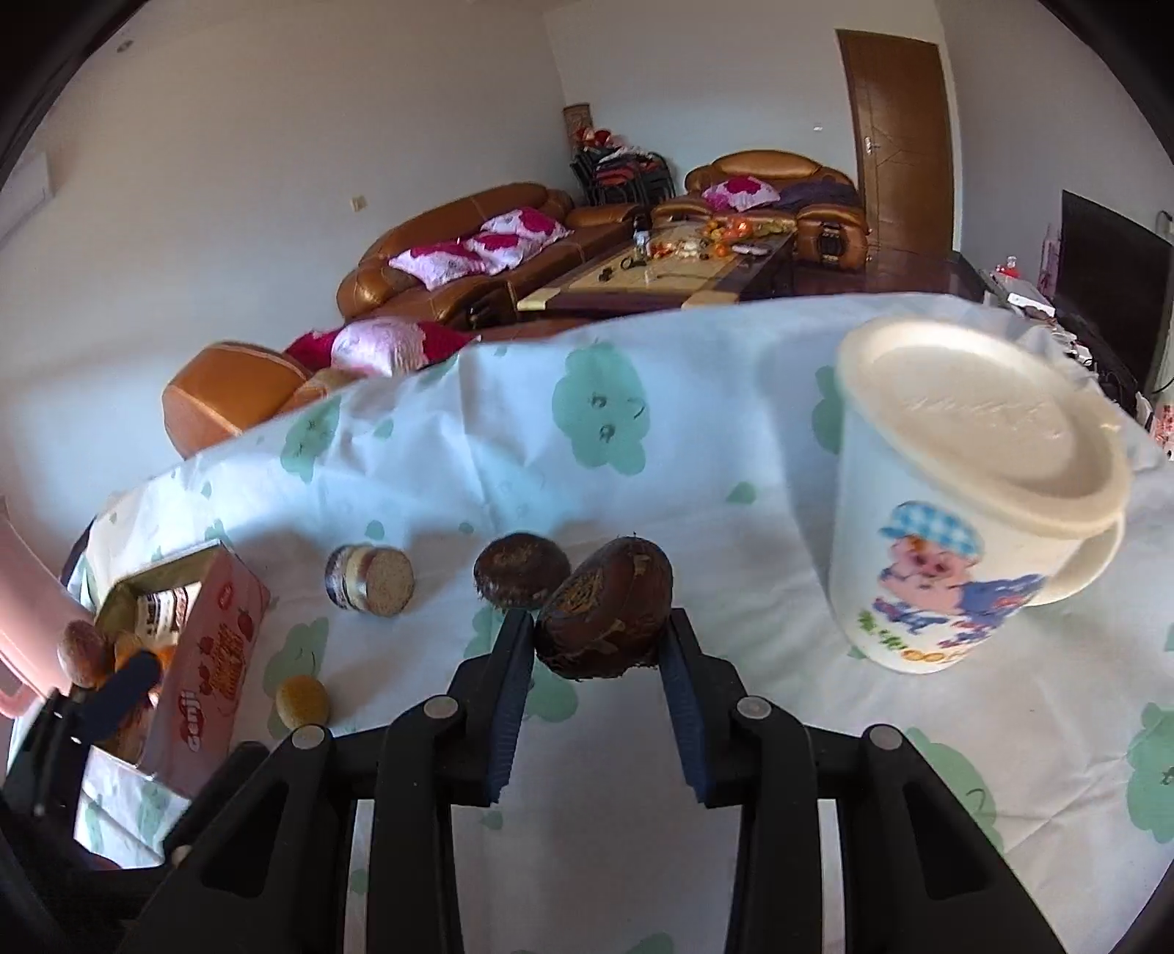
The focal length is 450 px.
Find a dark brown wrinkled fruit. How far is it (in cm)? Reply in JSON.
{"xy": [601, 624], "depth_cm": 10.5}
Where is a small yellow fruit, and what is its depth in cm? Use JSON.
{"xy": [303, 704], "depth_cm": 15.0}
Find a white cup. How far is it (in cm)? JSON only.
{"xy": [955, 511], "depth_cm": 7.4}
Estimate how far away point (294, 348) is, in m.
1.420
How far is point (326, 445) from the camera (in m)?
0.229
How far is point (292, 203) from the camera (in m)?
1.678
